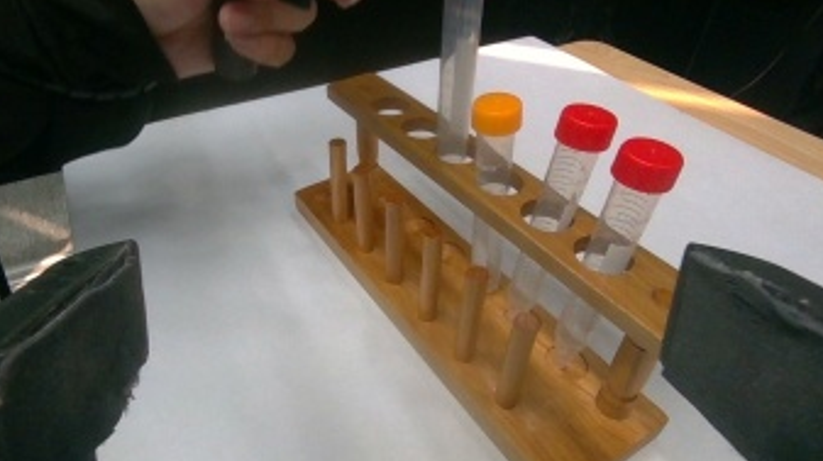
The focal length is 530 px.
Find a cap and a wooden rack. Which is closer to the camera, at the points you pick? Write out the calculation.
Cap: at (648, 162), depth ≈ 17.8 cm
Wooden rack: at (570, 420), depth ≈ 23.3 cm
Depths: 17.8 < 23.3
Closer to the camera: cap
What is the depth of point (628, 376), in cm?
21.4
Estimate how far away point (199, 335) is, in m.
0.295
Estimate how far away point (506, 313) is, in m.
0.275
